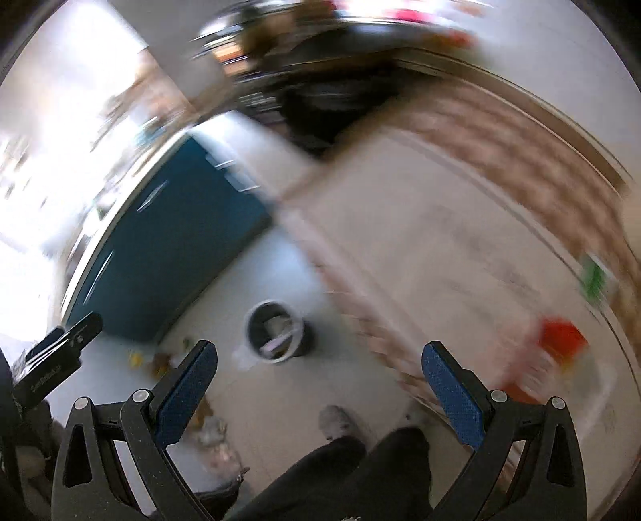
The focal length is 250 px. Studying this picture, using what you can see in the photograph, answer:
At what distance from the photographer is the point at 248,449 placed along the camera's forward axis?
97.7 cm

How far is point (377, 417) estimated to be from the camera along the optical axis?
85.6 cm

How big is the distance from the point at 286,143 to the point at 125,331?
1.40 metres

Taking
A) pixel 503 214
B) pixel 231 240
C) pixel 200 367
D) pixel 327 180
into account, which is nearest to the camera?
pixel 200 367

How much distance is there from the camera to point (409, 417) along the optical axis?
80.1 cm

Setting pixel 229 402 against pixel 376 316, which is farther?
pixel 229 402

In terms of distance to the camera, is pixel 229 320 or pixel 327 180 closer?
pixel 327 180

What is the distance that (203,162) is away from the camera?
0.86m

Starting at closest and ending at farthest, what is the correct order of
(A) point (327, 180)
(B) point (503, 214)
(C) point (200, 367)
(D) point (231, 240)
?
(C) point (200, 367)
(B) point (503, 214)
(A) point (327, 180)
(D) point (231, 240)

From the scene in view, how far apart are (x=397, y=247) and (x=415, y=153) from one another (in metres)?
0.17

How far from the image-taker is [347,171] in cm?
37.7

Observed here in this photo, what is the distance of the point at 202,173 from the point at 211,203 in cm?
16.6

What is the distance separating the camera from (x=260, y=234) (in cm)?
137.7

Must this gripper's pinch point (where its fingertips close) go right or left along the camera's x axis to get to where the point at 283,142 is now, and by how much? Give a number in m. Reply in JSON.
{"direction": "left", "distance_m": 0.076}

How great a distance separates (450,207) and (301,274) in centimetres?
94.4

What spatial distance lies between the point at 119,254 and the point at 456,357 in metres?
1.21

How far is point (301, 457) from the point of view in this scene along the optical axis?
0.89 m

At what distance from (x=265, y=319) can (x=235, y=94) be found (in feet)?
2.93

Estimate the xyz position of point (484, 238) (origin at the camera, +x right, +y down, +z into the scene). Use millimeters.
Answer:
(216, -41, 271)

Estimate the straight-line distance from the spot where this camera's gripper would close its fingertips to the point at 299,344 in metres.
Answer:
0.75

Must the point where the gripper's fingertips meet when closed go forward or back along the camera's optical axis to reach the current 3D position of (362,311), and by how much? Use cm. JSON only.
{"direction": "forward", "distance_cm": 17.6}

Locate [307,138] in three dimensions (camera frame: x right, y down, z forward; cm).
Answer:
(-2.3, -26.1, 44.4)

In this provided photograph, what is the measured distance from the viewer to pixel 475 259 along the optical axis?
0.27 m

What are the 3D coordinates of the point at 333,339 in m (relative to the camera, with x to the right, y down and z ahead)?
(0.058, 0.302, 1.038)

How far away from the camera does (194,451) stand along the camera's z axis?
92.1cm

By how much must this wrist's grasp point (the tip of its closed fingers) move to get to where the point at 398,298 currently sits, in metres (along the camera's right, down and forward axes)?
(0.094, -0.002, 0.156)

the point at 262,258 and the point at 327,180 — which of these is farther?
the point at 262,258
